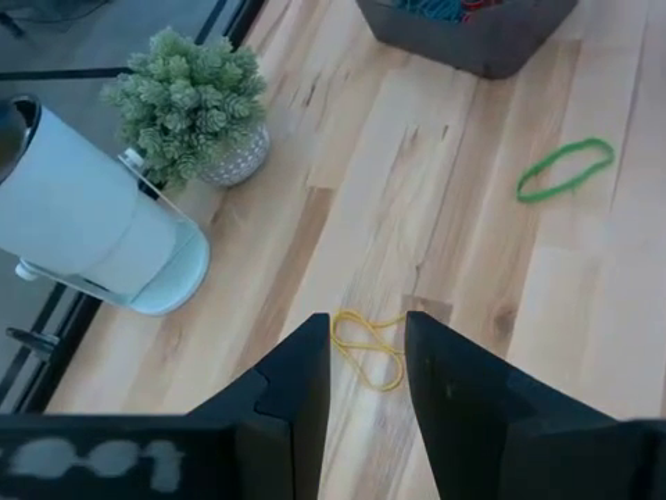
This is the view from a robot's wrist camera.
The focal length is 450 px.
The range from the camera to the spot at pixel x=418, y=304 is 340 mm.
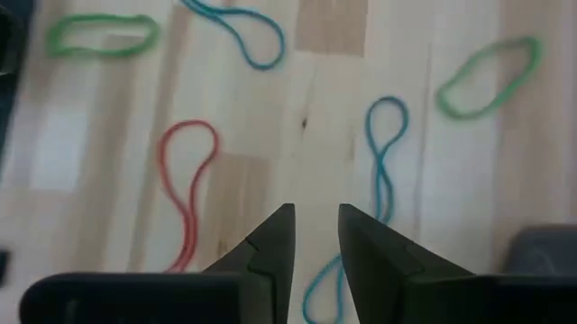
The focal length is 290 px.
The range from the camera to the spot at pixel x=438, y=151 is 183 mm.
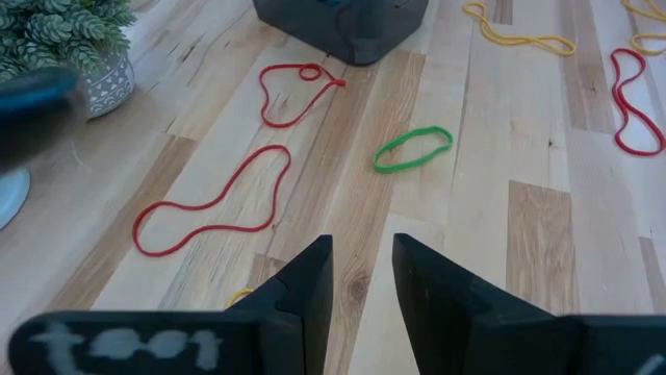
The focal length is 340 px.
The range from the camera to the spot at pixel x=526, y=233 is 244 mm.
